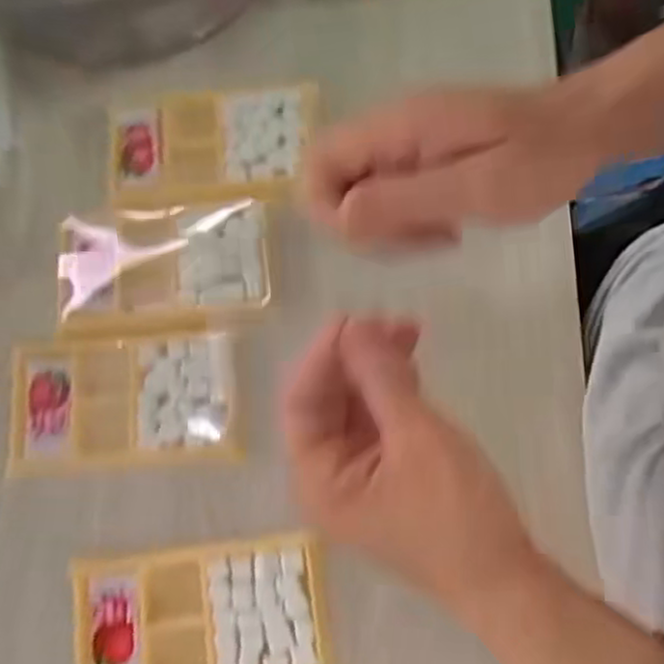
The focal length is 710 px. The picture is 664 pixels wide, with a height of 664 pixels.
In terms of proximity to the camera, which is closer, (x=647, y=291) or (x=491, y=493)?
(x=491, y=493)

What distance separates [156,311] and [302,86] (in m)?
0.176

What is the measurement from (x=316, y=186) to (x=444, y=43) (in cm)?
29.8

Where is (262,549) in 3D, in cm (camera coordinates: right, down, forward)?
(-3.8, 11.7, 38.2)

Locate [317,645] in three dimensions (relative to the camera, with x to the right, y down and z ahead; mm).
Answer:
(-8, 161, 365)

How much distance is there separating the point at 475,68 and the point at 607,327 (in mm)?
226

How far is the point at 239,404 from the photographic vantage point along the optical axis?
0.402 metres

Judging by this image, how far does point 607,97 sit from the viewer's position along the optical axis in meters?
0.266

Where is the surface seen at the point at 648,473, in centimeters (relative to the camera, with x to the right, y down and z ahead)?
(15.4, 6.9, 34.6)

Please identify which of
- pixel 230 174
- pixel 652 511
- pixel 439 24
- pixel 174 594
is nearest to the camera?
pixel 652 511

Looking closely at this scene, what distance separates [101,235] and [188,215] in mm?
55

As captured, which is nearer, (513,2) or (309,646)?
(309,646)

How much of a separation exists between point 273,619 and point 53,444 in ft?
0.520

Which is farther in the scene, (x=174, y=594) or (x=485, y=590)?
(x=174, y=594)

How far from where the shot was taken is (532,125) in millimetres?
254

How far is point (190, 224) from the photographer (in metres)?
0.438

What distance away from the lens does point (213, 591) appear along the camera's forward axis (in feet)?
1.240

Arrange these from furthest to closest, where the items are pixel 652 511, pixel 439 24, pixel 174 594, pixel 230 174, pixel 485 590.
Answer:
pixel 439 24
pixel 230 174
pixel 174 594
pixel 652 511
pixel 485 590

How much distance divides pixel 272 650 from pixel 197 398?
0.461 ft

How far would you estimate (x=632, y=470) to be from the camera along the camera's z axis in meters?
0.351

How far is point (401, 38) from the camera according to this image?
49.7 centimetres

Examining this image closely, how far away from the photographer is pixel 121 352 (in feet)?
1.374

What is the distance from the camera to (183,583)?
383mm
